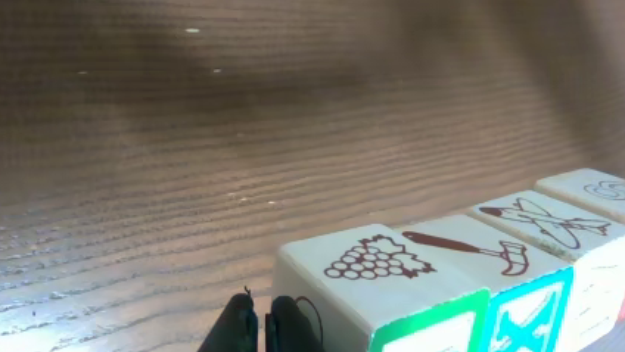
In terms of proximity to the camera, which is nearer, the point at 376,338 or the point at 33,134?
the point at 376,338

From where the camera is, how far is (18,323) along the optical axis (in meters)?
0.142

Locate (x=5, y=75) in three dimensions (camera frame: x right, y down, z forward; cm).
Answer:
(-9.3, -3.0, 13.5)

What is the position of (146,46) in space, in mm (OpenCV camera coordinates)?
(-59, -46, 163)

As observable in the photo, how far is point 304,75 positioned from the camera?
209mm

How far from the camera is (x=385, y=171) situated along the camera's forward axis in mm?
247

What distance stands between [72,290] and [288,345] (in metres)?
0.110

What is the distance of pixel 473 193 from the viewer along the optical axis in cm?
29.9

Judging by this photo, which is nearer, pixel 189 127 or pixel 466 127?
pixel 189 127

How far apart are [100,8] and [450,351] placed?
0.471ft

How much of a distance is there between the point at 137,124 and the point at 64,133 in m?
0.025

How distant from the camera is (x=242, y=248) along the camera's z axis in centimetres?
19.3

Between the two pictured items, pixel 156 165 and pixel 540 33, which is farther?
pixel 540 33

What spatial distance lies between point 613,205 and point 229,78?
13.2 cm

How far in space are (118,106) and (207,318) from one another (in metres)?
0.087

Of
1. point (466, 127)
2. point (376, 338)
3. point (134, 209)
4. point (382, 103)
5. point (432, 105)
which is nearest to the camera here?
point (376, 338)

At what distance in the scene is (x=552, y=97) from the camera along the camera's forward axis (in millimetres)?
356

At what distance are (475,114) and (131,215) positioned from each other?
21.5cm

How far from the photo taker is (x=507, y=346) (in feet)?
0.344

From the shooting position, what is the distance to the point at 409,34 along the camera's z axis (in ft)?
0.833

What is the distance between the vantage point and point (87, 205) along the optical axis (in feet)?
0.504

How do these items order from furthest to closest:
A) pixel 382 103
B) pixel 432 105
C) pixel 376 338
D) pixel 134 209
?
pixel 432 105, pixel 382 103, pixel 134 209, pixel 376 338

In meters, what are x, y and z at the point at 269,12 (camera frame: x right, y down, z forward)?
(-0.018, -0.068, 0.196)
